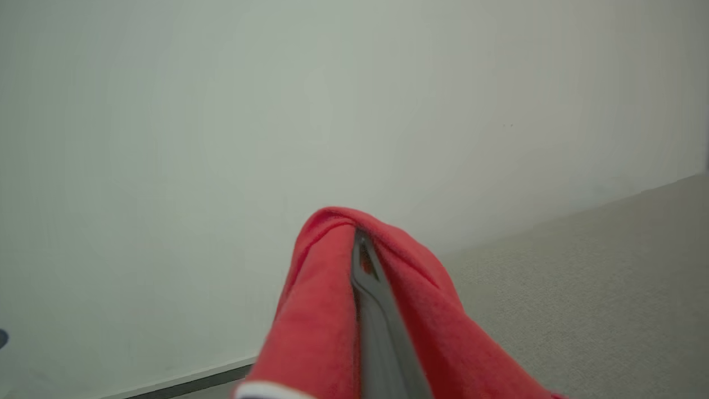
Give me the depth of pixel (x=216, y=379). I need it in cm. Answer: 75.7
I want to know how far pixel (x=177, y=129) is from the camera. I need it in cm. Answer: 63.9
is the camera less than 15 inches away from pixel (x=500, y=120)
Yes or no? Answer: No
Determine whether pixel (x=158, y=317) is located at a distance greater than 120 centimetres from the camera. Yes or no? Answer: No
